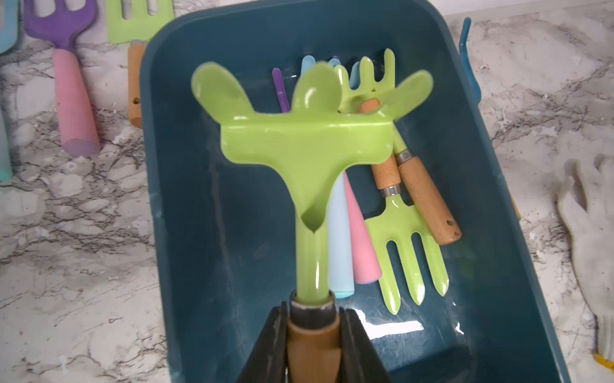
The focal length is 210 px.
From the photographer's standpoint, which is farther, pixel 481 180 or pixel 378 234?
pixel 378 234

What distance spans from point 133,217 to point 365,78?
0.255m

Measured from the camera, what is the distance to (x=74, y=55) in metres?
0.220

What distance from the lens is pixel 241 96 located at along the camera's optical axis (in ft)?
0.232

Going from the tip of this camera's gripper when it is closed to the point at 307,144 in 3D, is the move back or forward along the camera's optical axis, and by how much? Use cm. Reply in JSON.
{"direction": "back", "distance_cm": 2.0}

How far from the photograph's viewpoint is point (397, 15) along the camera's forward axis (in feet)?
0.592

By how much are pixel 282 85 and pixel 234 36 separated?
0.056 m

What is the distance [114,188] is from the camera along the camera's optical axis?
211mm

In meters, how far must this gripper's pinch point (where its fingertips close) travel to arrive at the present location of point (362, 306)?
0.131

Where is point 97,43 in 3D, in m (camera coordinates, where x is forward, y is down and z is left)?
(0.232, -0.153, 0.230)

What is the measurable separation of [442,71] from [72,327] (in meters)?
0.376

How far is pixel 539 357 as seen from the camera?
0.141m

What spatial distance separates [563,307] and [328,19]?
356 mm

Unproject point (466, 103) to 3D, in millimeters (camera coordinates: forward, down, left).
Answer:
(159, -64, -115)

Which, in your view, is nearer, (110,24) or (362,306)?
(362,306)

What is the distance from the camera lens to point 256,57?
0.204m

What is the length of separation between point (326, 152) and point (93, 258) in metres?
0.251

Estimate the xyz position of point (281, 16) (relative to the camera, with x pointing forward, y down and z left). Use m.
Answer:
(0.178, -0.139, 0.024)

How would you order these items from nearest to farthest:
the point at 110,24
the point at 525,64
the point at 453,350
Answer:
1. the point at 453,350
2. the point at 110,24
3. the point at 525,64

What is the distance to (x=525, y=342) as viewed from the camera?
149 mm

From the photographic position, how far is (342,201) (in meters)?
0.172

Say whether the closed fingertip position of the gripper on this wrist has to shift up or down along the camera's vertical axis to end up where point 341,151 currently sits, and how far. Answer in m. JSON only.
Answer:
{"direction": "up", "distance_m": 0.065}

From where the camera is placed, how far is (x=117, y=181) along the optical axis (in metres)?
0.212

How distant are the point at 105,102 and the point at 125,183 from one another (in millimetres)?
86

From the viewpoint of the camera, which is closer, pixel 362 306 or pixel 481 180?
pixel 481 180

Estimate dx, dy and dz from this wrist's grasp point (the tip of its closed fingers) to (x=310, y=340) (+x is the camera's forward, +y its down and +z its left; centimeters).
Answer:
(-2.7, -0.7, 0.0)

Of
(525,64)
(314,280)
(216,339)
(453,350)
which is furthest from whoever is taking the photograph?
(525,64)
